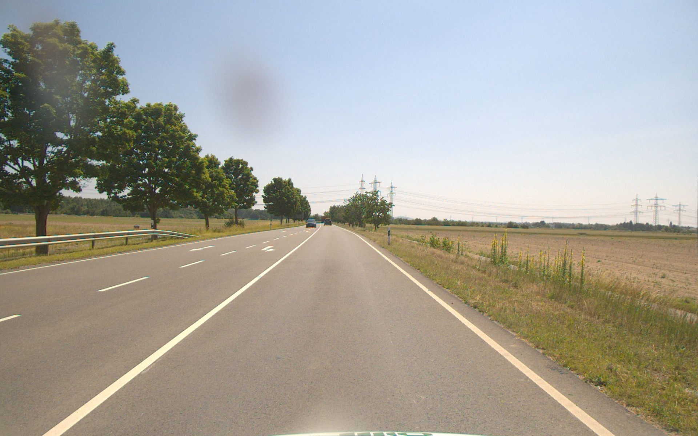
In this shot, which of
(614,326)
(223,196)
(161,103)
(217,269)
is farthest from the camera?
(223,196)

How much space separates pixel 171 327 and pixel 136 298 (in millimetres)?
3211

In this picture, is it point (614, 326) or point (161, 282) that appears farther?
point (161, 282)

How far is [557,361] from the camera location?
6.33 meters

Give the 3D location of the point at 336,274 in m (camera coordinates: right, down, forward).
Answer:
(-0.49, 1.56, 15.95)

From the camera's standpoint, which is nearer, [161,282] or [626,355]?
[626,355]

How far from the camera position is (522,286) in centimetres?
1369

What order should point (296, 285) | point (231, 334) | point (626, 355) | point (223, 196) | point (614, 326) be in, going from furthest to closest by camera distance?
1. point (223, 196)
2. point (296, 285)
3. point (614, 326)
4. point (231, 334)
5. point (626, 355)

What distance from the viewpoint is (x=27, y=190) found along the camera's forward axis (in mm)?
24697

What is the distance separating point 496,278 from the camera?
15.2 m

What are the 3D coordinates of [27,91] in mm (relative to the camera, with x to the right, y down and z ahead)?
(-12648, -4551, 22702)

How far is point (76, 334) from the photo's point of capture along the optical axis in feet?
24.7

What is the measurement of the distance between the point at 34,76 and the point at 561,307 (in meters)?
22.4

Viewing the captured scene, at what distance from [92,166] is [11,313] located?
17996 mm

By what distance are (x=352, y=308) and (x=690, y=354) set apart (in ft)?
16.2

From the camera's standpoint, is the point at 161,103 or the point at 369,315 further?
the point at 161,103

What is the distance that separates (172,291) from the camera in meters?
12.1

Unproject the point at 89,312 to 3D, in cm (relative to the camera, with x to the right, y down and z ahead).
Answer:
(-421, 149, 932)

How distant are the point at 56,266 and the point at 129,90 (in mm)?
10600

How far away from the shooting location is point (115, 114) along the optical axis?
2557 cm

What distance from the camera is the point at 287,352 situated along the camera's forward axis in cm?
667

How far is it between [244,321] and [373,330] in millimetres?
1997

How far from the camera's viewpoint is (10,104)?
24.5m
